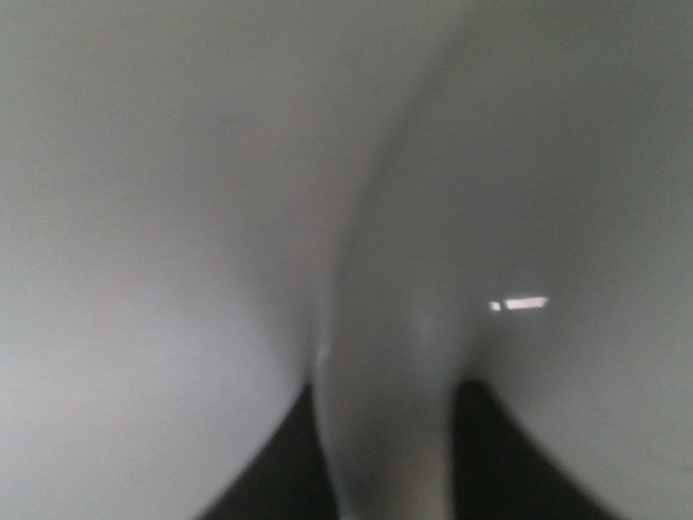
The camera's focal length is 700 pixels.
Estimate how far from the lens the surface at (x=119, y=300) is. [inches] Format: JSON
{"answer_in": 4.0}
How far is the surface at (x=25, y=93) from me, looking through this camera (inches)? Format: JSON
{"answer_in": 3.4}
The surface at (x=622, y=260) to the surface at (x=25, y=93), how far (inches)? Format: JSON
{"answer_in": 3.3}
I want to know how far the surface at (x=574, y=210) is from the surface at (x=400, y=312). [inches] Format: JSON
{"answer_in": 1.2}
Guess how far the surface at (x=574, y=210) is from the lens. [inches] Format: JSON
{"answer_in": 3.9}
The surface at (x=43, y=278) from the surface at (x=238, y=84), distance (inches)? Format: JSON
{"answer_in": 1.6}
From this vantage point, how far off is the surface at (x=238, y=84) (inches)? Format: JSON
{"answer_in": 3.4}
